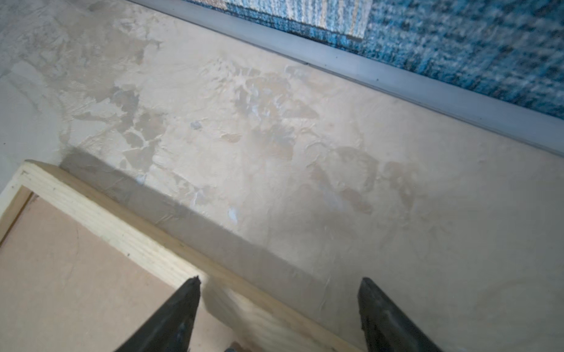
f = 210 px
1. Distance of pixel column 209, row 33 from the lens? Use cm. Answer in a sentence.
The depth is 17.3 cm.
2. The wall seen at column 480, row 52 — depth? Use cm. Answer in a sentence.
It's 12.7 cm away.
3. what depth is pixel column 38, row 85 at
Use cm. Answer in a sentence.
The depth is 19.4 cm.
4. Camera-to-pixel column 435, row 10 range? Use cm. Tell me briefly.
Depth: 12.2 cm.
